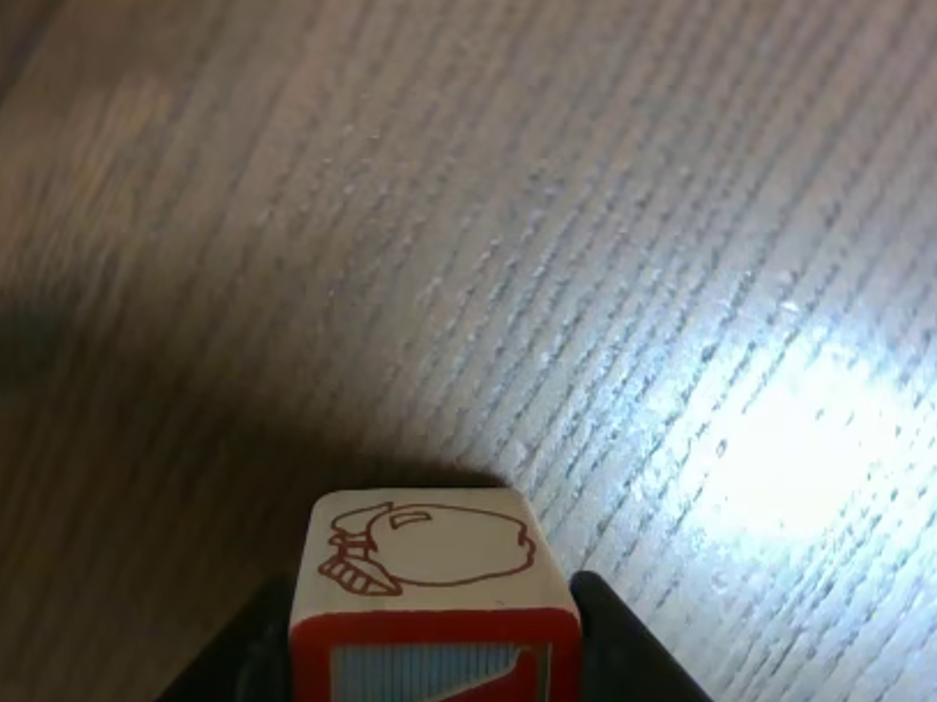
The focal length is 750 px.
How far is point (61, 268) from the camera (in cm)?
9.9
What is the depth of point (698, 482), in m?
0.109
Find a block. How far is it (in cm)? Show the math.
Pixel: (433, 620)
Edges: (291, 628), (579, 628)
Size in pixels = 579 − 291 = 288 px
True size ≈ 2.9 cm
Depth = focal length × true size ÷ size in pixels = 750 × 2.9 ÷ 288 = 7.6 cm
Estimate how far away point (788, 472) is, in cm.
11.0
